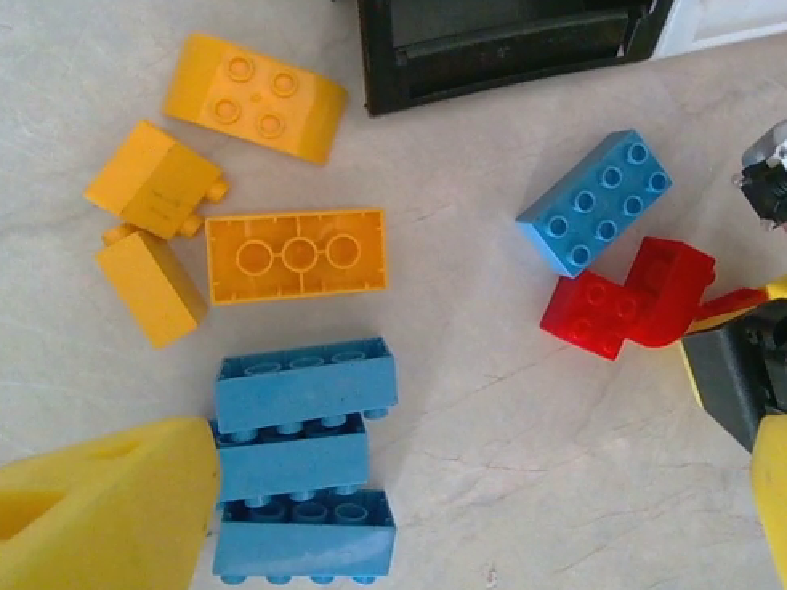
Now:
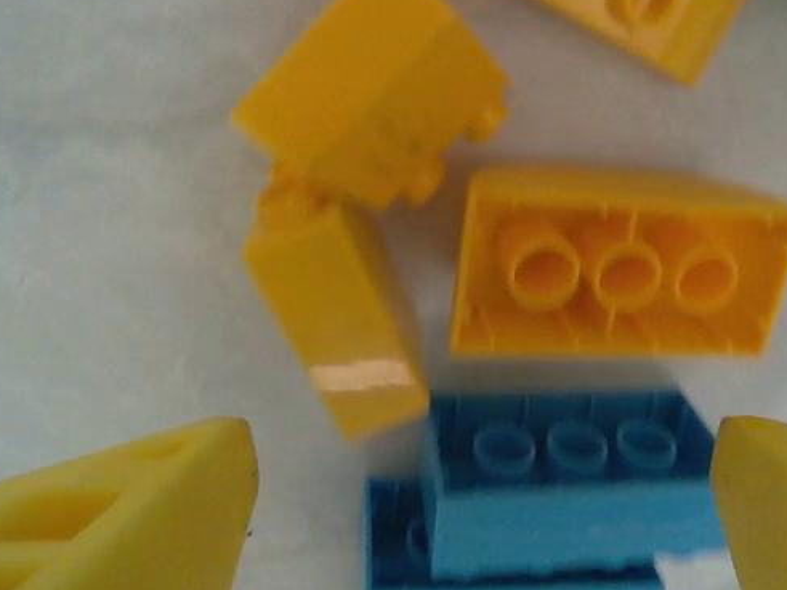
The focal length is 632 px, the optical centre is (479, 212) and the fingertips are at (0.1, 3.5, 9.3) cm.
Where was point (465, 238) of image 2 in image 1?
[208, 244]
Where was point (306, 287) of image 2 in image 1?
[126, 269]
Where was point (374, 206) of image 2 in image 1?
[165, 236]
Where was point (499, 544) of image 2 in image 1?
[254, 409]
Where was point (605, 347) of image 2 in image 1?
[296, 293]
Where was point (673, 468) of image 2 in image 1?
[360, 359]
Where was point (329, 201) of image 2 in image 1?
[135, 230]
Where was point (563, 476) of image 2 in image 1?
[290, 370]
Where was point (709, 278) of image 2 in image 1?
[343, 249]
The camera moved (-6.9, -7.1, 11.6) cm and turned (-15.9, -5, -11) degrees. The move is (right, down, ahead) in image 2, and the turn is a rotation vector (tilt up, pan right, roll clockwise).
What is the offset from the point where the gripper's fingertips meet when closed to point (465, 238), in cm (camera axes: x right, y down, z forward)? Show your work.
Match in image 1: (208, 244)
Lens distortion: small
With the camera's turn undone = (208, 244) rotated by (15.9, 5, 11) degrees = (279, 21)
Disparity in y = 21 - 238 = -217 px
Pixels from centre = 21 - 212 = -191 px
Depth = (focal length * move down - pixels from centre * move ahead) / disparity = (632 * (-7.1) - (-191) * 11.6) / (-217) = (-4487.2 - (-2215.6)) / (-217) = -2271.6 / (-217) = 10.5 cm
Right of the camera = (x - centre x) * depth / focal length = (465 - 479) * 10.5 / 632 = -0.2 cm
Down from the camera = (y - centre y) * depth / focal length = (238 - 212) * 10.5 / 632 = 0.4 cm
From the fingertips = (right, down, depth) - fingertips = (-0.2, 0.4, 10.5) - (0.1, 3.5, 9.3) = (-0.3, -3.1, 1.2) cm
Between the fingers? no
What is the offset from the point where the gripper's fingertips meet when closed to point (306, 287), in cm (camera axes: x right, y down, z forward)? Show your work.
Match in image 1: (126, 269)
Lens distortion: small
With the camera's turn undone = (126, 269) rotated by (15.9, 5, 11) degrees = (199, 31)
Disparity in y = 31 - 287 = -256 px
Pixels from centre = 31 - 212 = -181 px
Depth = (focal length * move down - pixels from centre * move ahead) / disparity = (632 * (-7.1) - (-181) * 11.6) / (-256) = (-4487.2 - (-2099.6)) / (-256) = -2387.6 / (-256) = 9.3 cm
Right of the camera = (x - centre x) * depth / focal length = (306 - 479) * 9.3 / 632 = -2.5 cm
Down from the camera = (y - centre y) * depth / focal length = (287 - 212) * 9.3 / 632 = 1.1 cm
From the fingertips = (right, down, depth) - fingertips = (-2.5, 1.1, 9.3) - (0.1, 3.5, 9.3) = (-2.6, -2.4, 0.0) cm
Between the fingers? no
